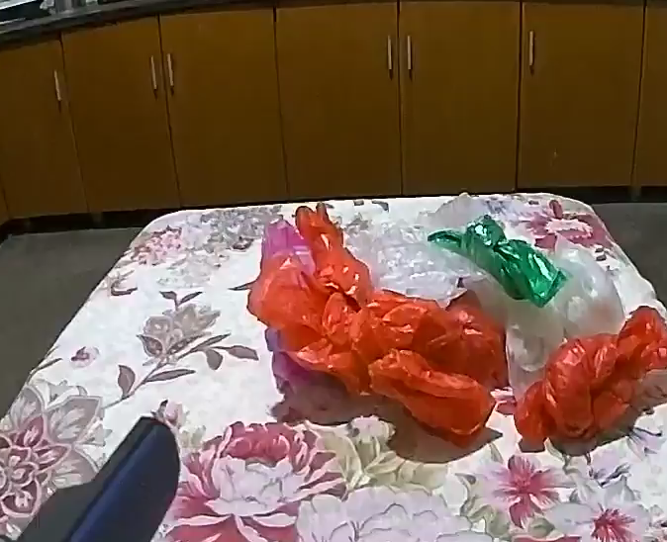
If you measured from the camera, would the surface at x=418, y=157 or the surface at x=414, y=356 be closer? Depth-wise, of the surface at x=418, y=157 and the surface at x=414, y=356, the nearer is the surface at x=414, y=356.
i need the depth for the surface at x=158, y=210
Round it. The surface at x=158, y=210 appears at a camera distance of 7 feet.
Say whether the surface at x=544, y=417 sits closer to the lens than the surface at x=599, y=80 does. Yes
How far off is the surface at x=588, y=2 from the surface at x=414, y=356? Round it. The Euclidean distance from the surface at x=414, y=356 to the surface at x=588, y=2 measures 6 feet.
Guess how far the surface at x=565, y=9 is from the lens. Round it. The z-distance from the camera to the surface at x=565, y=9 is 5 feet.
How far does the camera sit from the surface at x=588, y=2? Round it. The surface at x=588, y=2 appears at a camera distance of 5 feet.
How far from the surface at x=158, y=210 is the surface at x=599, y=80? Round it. The direct distance between the surface at x=599, y=80 and the surface at x=158, y=210 works out to 5 feet.
